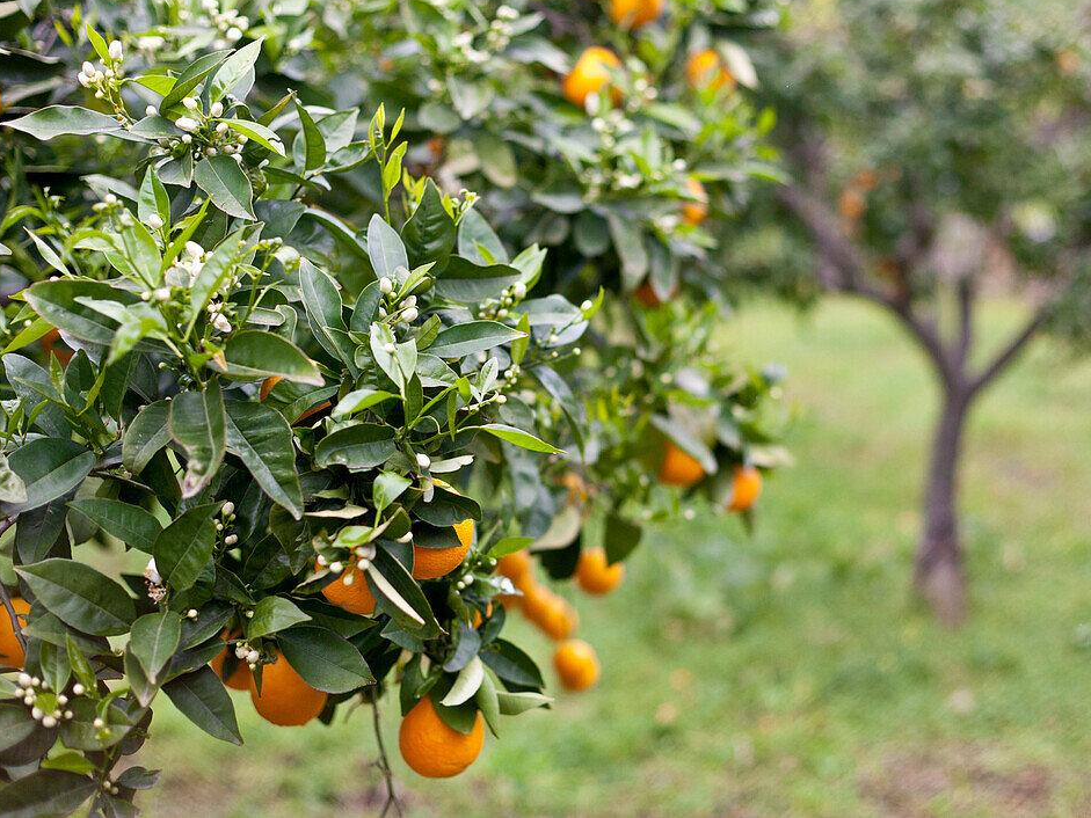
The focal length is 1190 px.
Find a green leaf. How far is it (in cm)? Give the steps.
Position in the image: (64, 122)
Edges: (2, 124), (119, 122)
Size in pixels = √((119 − 2)² + (124 − 122)²) = 117 px
True size ≈ 9.5 cm
Depth = focal length × true size / size in pixels = 1190 × 9.5 / 117 = 96.6 cm
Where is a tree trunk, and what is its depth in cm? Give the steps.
Position in the image: (944, 516)
Edges: (940, 618), (951, 386)
Size in pixels = √((951 − 940)² + (618 − 386)²) = 232 px
True size ≈ 73.6 cm
Depth = focal length × true size / size in pixels = 1190 × 73.6 / 232 = 377.5 cm
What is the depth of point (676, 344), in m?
1.424
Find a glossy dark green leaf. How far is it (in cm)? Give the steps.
Position in the image: (80, 594)
Edges: (19, 567), (133, 622)
Size in pixels = √((133 − 19)² + (622 − 567)²) = 127 px
True size ≈ 9.5 cm
Depth = focal length × true size / size in pixels = 1190 × 9.5 / 127 = 89.0 cm
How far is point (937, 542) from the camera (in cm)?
376.0
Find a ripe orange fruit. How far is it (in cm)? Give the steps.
Position in the image: (437, 742)
Edges: (400, 729), (477, 756)
Size in pixels = √((477 − 400)² + (756 − 729)²) = 82 px
True size ≈ 7.1 cm
Depth = focal length × true size / size in pixels = 1190 × 7.1 / 82 = 103.0 cm
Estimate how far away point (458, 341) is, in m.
0.956
